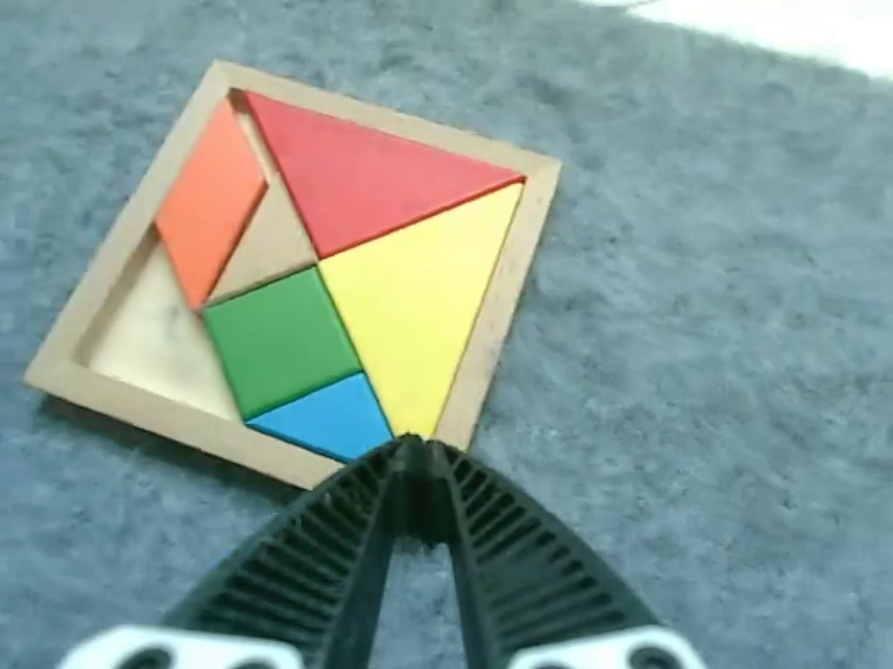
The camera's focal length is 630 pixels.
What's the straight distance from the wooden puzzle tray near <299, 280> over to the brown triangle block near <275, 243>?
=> 1.5 cm
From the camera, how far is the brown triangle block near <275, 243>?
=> 18.5 cm
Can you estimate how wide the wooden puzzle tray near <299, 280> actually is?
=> 12.0 cm
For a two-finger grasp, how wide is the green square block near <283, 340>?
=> 3.3 cm
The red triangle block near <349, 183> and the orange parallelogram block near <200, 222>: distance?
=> 4.6 cm
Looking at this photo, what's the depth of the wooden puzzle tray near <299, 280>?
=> 18.0 cm
